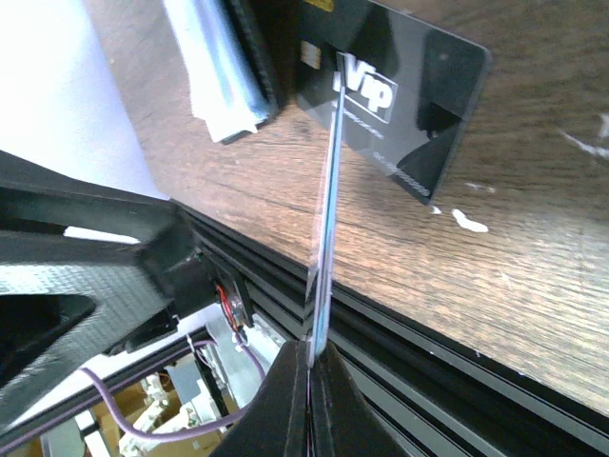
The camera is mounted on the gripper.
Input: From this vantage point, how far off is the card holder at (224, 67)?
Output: About 19.2cm.
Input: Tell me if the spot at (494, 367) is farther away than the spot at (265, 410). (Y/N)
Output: Y
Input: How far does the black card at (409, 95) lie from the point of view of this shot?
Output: It's roughly 11.8cm from the lens.
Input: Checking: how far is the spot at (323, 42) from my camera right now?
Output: That's 14.3cm.
